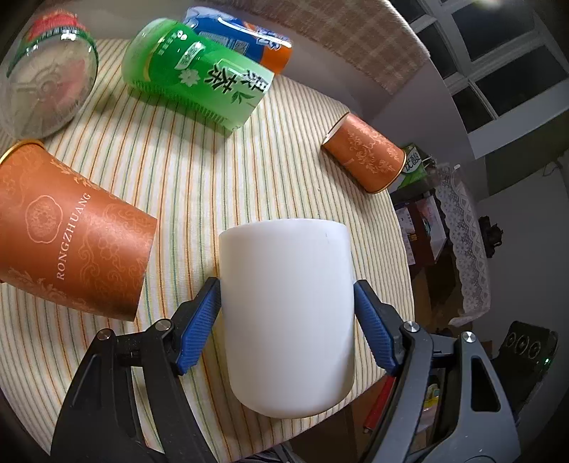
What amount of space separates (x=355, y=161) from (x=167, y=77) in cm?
20.3

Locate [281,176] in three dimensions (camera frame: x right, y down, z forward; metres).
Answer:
(-0.003, -0.044, 0.197)

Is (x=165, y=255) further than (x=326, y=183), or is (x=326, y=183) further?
(x=326, y=183)

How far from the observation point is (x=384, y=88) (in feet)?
1.072

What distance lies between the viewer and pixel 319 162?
237 mm

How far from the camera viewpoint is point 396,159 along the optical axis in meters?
0.218

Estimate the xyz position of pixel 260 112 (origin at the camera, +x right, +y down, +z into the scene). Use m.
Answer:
(-0.026, -0.119, 0.210)

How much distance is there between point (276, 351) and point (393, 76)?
43.9 centimetres

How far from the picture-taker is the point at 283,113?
0.233 m

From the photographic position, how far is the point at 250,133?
0.631ft

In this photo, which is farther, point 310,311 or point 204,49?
point 204,49

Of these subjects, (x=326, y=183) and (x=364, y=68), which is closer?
(x=326, y=183)

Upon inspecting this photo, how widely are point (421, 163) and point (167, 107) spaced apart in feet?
2.163

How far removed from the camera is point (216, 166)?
162mm

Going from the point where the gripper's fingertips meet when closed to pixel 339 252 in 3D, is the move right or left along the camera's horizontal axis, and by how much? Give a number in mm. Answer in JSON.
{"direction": "right", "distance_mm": 25}

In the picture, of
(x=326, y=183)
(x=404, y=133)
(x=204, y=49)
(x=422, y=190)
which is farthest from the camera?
(x=422, y=190)

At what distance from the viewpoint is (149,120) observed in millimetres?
136

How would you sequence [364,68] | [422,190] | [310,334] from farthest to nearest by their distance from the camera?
[422,190] > [364,68] > [310,334]

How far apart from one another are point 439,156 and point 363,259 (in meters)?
0.766

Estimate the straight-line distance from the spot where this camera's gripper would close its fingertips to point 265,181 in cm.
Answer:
9.2

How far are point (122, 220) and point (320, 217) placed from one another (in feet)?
0.561

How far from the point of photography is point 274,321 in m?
0.082

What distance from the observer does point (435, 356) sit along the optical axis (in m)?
0.058

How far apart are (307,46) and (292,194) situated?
238 mm

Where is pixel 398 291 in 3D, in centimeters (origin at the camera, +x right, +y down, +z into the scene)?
(15.1, 8.8, 25.4)

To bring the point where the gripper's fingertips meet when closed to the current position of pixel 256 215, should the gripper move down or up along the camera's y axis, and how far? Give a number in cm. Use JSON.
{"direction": "up", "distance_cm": 4.3}

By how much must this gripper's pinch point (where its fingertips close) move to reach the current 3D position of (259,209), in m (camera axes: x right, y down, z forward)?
(-0.020, -0.048, 0.042)
